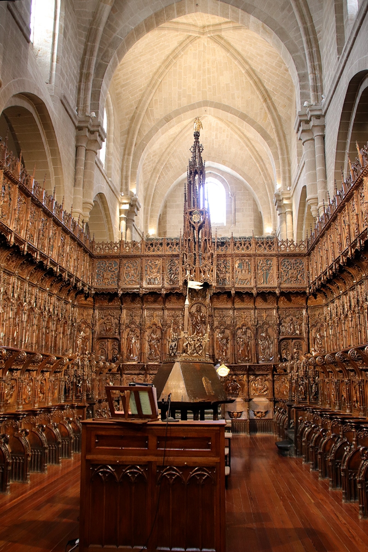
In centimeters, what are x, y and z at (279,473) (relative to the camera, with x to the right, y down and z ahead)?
(171, 354, 827)

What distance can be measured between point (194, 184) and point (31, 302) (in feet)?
23.8

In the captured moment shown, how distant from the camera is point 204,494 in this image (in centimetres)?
431

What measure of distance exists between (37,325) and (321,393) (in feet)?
25.1

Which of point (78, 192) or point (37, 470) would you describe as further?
point (78, 192)

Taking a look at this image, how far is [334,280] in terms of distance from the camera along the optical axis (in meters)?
12.9

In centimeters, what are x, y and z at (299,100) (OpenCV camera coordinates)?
(432, -653, 1722)

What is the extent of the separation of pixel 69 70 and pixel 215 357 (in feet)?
37.2

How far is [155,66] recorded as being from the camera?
23281 mm

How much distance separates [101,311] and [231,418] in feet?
19.4

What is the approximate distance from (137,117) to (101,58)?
240 inches

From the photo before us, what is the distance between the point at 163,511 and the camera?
4316mm

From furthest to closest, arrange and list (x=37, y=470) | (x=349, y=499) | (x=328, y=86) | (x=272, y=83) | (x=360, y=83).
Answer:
(x=272, y=83) → (x=328, y=86) → (x=360, y=83) → (x=37, y=470) → (x=349, y=499)

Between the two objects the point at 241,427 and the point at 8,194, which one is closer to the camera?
the point at 8,194

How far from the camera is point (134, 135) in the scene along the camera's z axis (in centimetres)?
2398

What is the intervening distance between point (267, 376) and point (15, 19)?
507 inches

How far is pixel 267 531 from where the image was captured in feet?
16.6

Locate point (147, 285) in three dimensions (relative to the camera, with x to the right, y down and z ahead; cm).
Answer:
(-128, 35, 1633)

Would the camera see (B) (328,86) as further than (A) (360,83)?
Yes

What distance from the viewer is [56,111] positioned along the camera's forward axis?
49.4 feet

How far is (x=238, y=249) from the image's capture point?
16.5 metres

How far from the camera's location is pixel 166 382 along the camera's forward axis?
582 centimetres

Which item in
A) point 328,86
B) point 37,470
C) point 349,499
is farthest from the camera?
point 328,86
